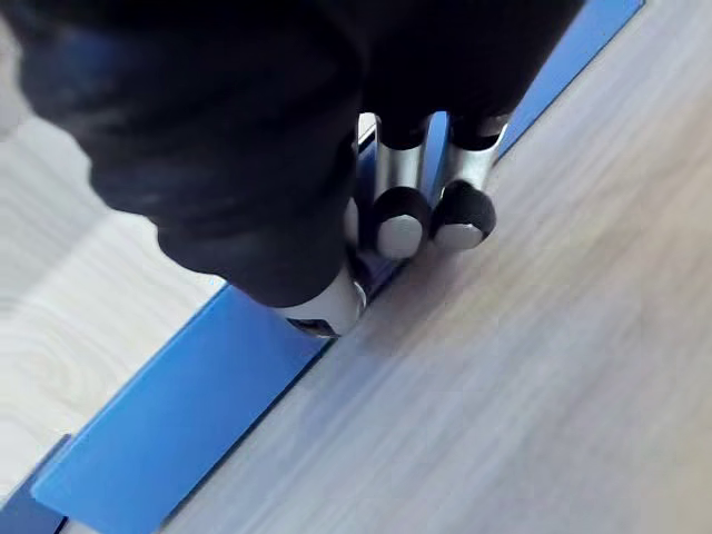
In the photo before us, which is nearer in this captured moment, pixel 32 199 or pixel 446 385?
pixel 446 385

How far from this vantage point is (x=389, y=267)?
136 mm

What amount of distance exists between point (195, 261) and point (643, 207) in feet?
0.352

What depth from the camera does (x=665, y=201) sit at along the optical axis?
0.080m

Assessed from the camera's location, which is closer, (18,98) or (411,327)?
(411,327)

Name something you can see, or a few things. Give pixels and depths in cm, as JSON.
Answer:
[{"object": "wood panel", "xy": [534, 367], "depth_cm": 7.4}, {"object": "blue folder", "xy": [189, 412], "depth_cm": 12.6}]

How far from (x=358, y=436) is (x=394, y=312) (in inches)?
1.84

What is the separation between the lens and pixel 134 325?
289 millimetres

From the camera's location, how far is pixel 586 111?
0.130m

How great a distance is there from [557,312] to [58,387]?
35.8cm

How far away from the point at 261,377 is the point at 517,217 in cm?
11.2

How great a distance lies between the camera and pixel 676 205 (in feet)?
0.253

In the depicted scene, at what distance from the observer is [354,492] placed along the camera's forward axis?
8.5 cm

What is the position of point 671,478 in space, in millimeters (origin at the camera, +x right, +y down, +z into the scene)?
(49, 30, 48)

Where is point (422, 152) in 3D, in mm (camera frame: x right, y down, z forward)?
(25, -42, 110)

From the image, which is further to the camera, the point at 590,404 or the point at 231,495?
the point at 231,495

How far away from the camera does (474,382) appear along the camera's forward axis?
82 mm

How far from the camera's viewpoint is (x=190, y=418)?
0.127m
